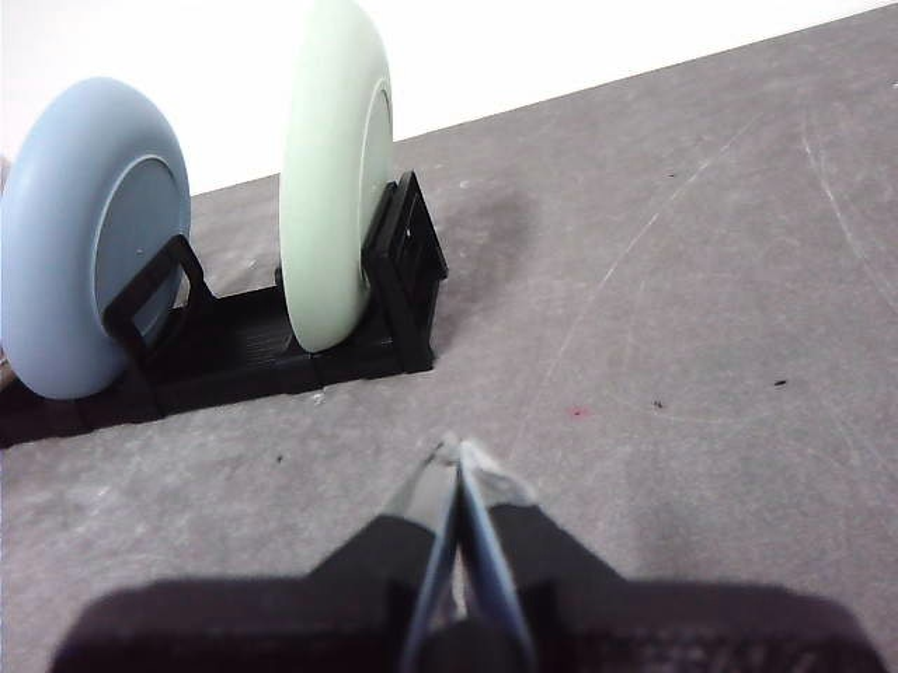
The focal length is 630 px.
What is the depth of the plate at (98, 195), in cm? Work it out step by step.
Physical span ≈ 17.5 cm
Edge pixels: (18, 375), (146, 99)
Span in pixels = √((146 - 18)² + (375 - 99)²) = 304 px
Depth = focal length × physical span / span in pixels = 630 × 17.5 / 304 = 36.3 cm
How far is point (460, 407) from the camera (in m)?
0.331
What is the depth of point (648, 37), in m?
0.681
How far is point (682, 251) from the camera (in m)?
0.388
